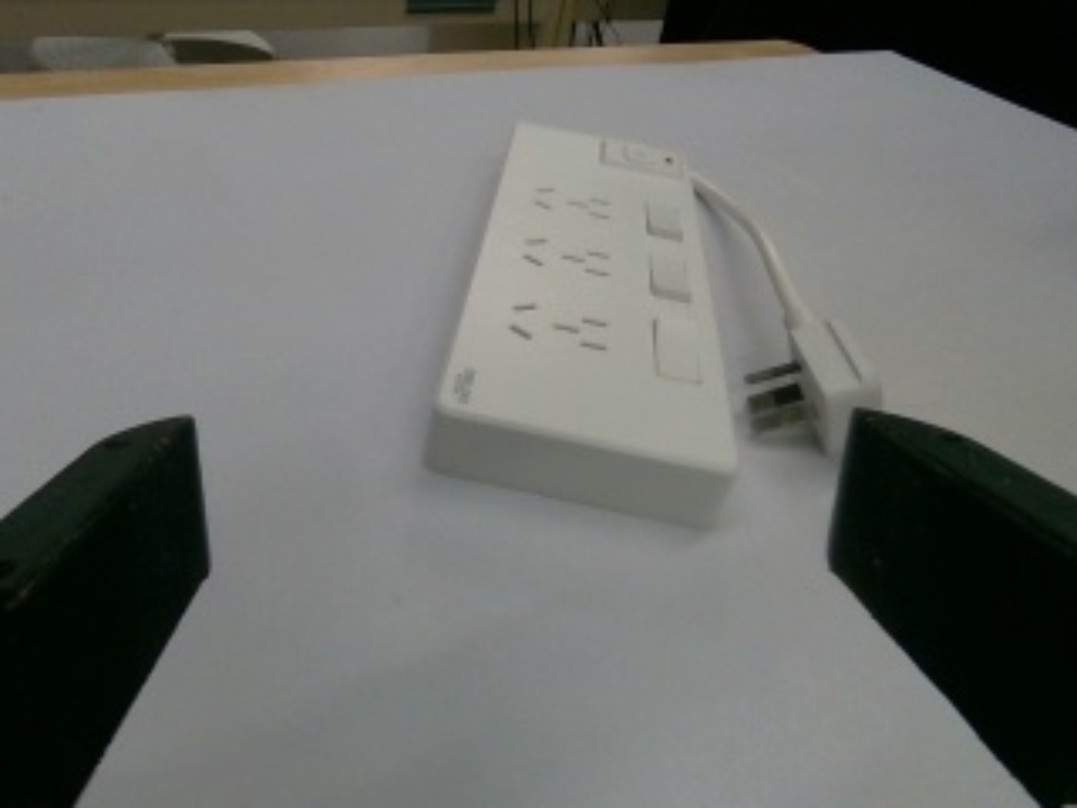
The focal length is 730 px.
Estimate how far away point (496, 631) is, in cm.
17.8
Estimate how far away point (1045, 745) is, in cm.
6.8
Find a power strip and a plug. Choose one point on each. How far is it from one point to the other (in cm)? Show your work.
Power strip: at (580, 412), depth ≈ 20.5 cm
Plug: at (826, 382), depth ≈ 22.0 cm
Difference in the image plane ≈ 7.8 cm
Depth difference = 22.0 - 20.5 = 1.5 cm
Straight-line distance = √(difference in the image plane² + depth difference²) = √(7.8² + 1.5²) = 7.9 cm
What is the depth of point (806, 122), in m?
0.48
